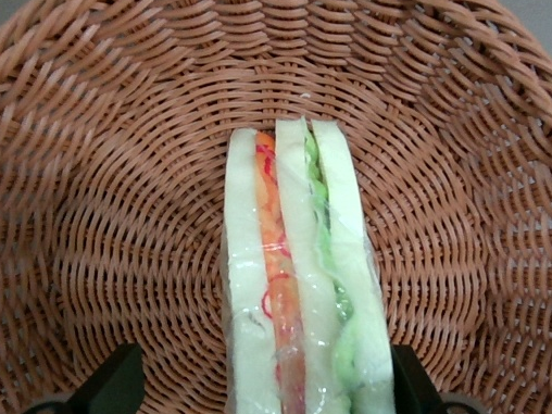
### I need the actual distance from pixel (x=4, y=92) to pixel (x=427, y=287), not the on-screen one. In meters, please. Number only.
0.202

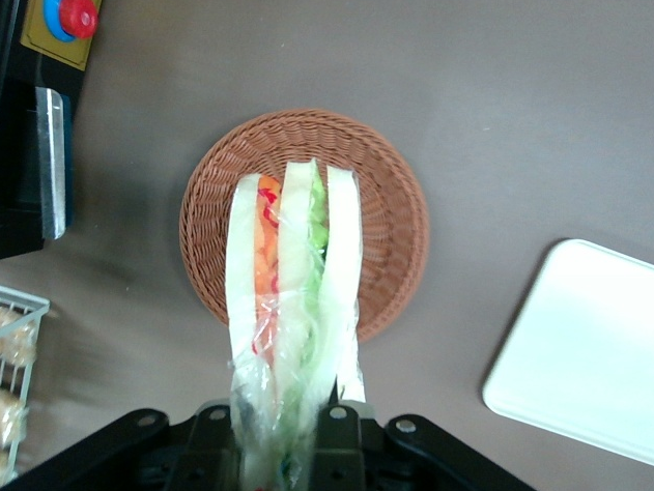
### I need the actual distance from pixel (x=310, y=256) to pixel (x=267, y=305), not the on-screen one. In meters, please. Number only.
0.025

